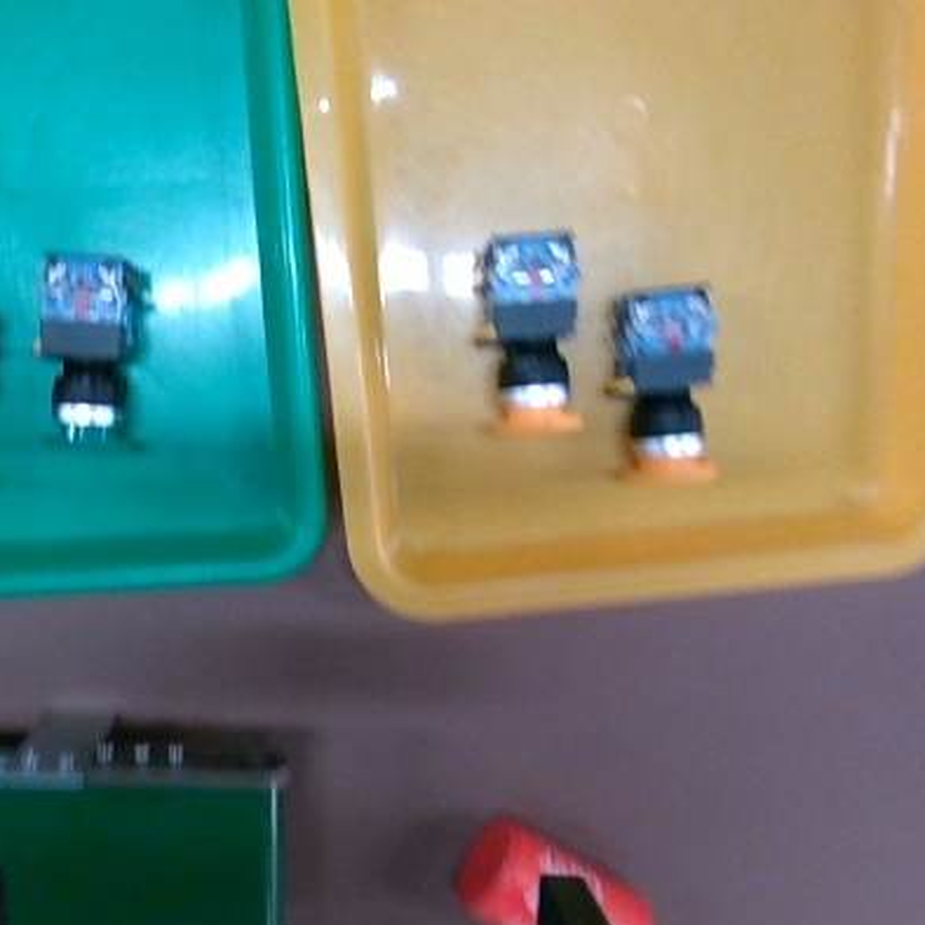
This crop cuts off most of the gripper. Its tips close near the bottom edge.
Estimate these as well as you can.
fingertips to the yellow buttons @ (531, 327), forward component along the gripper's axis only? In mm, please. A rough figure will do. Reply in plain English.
Along where the gripper points, the separation between its tips and the yellow buttons @ (531, 327) is 212 millimetres.
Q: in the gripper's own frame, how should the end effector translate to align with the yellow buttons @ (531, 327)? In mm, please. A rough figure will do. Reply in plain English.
In the wrist camera view, aligning the jaws with the yellow buttons @ (531, 327) takes a move of 89 millimetres right and 131 millimetres up.
